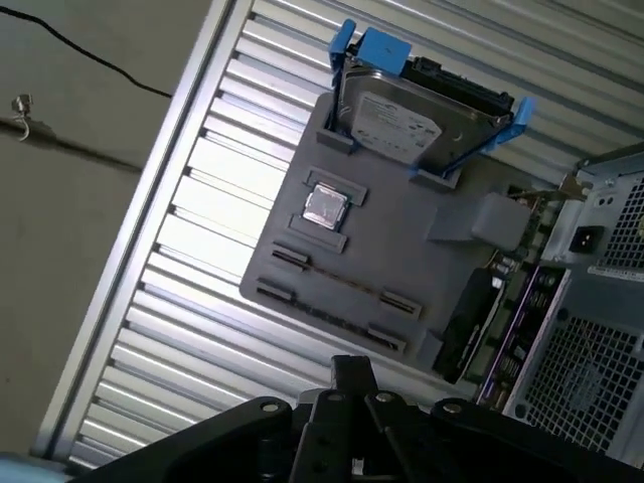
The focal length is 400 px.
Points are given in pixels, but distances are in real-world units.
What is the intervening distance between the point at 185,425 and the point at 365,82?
343mm

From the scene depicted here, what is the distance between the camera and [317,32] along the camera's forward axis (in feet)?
1.227

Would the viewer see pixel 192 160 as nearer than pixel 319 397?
No

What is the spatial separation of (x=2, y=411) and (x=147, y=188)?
51.34 inches

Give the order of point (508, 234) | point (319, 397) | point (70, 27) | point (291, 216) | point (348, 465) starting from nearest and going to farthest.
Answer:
point (348, 465) → point (319, 397) → point (508, 234) → point (291, 216) → point (70, 27)

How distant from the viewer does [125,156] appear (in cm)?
118.3

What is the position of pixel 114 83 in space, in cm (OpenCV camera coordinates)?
(-62.5, -48.7, 118.1)

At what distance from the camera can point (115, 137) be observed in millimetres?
1183

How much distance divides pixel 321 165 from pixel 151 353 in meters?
0.242

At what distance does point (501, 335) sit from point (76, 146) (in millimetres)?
1272

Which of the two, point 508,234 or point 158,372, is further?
point 158,372

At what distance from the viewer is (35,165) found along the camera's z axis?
1187 millimetres

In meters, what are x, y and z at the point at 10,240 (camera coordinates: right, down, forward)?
(-0.946, -0.014, 1.192)

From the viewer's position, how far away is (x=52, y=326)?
47.08 inches

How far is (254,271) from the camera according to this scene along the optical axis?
0.370 metres

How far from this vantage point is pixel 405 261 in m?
0.370

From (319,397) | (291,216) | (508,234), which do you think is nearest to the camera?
(319,397)

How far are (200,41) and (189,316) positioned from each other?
26.0 cm

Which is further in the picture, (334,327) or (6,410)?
(6,410)

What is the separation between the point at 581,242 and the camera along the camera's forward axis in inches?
13.51

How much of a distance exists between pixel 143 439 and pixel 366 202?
0.313 m

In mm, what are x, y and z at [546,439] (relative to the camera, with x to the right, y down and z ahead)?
(52, 45, 92)

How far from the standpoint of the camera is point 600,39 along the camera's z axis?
0.372m
